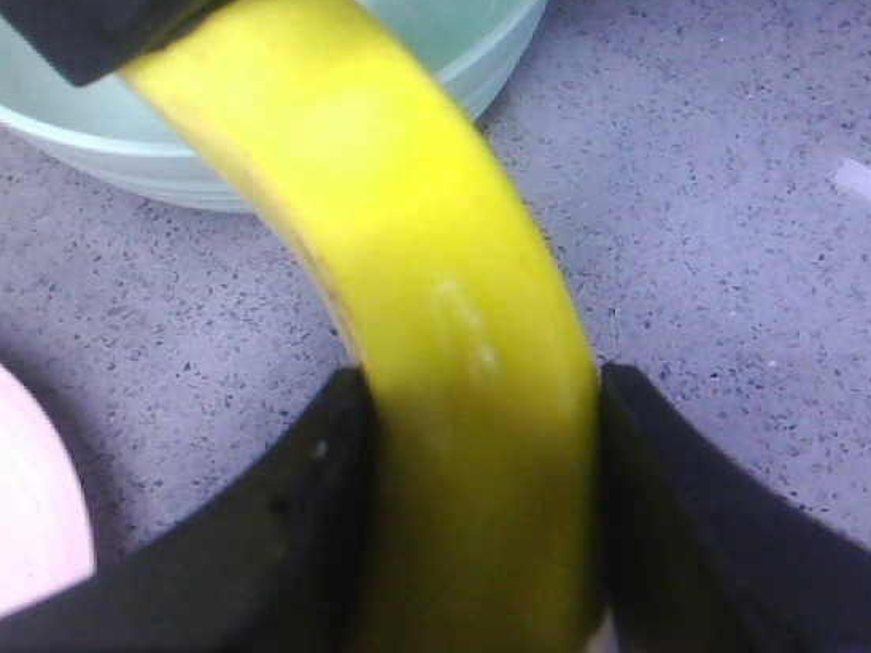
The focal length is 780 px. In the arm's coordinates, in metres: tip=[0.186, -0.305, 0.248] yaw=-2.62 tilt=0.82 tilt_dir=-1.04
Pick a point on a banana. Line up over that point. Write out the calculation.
Banana: at (404, 242)
Going straight down, the gripper lands at: (479, 462)
Gap right in the image ≈ -0.011 m
Gap up in the image ≈ 0.020 m
Image right, in the arm's axes = (cos(yaw), sin(yaw)) = (cos(-2.62), sin(-2.62)) = (-0.867, -0.498)
Image up, in the arm's axes = (-sin(yaw), cos(yaw)) = (0.498, -0.867)
Move = gap right × image right + gap up × image up = -0.011 × (-0.867, -0.498) + 0.020 × (0.498, -0.867) = (0.019, -0.012) m
New position = tip + move = (0.186, -0.305) + (0.019, -0.012) = (0.205, -0.317) m
Length of the move = √(0.019² + (-0.012)²) = 0.022 m
Already lined up (within 0.02 m)? 0.022 ≥ 0.02, so no
